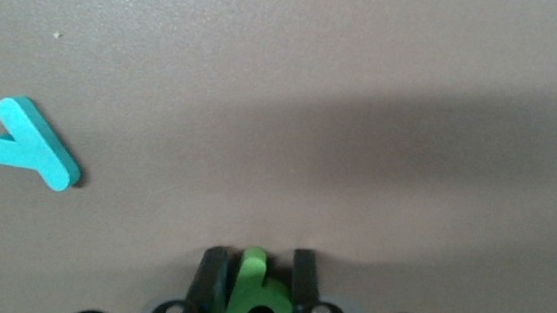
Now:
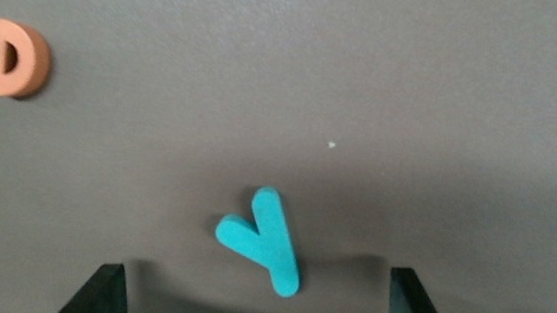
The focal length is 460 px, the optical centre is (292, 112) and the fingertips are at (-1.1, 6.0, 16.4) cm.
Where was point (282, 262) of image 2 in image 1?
[46, 159]
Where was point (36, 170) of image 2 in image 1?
out of view
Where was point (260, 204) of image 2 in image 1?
[3, 112]
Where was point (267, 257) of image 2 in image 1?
[30, 159]
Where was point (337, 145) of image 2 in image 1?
[61, 33]
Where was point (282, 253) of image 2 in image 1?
[42, 150]
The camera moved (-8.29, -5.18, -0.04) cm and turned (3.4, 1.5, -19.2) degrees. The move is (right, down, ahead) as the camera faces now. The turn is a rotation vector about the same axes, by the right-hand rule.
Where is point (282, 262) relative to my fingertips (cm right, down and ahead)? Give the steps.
In image 1: (46, 159)
Lens distortion: small
With the camera's turn undone = (46, 159) rotated by (-3.4, -1.5, 19.2) degrees = (23, 100)
Parallax in x = 23 - 282 = -259 px
Pixels from centre = 23 - 292 = -269 px
Depth = (focal length * move right - pixels from centre * move ahead) / parallax = (460 * (-8.29) - (-269) * (-0.04)) / (-259) = (-3813.4 - 10.76) / (-259) = -3824.16 / (-259) = 14.8 cm
Right of the camera = (x - centre x) * depth / focal length = (282 - 292) * 14.8 / 460 = -0.3 cm
Down from the camera = (y - centre y) * depth / focal length = (262 - 112) * 14.8 / 460 = 4.8 cm
Offset = (right, down, depth) - fingertips = (-0.3, 4.8, 14.8) - (-1.1, 6.0, 16.4) = (0.8, -1.2, -1.6) cm
Between the fingers? maybe
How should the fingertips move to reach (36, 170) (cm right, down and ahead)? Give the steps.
In image 1: out of view, so can't triangulate
Estimated depth ≈ 15.7 cm
Right of the camera = (x - centre x) * depth / focal length = (36 - 292) * 15.7 / 460 = -8.7 cm
Down from the camera = (y - centre y) * depth / focal length = (170 - 112) * 15.7 / 460 = 2.0 cm
Offset = (right, down, depth) - fingertips = (-8.7, 2.0, 15.7) - (-1.1, 6.0, 16.4) = (-7.6, -4.0, -0.7) cm
Between the fingers? no
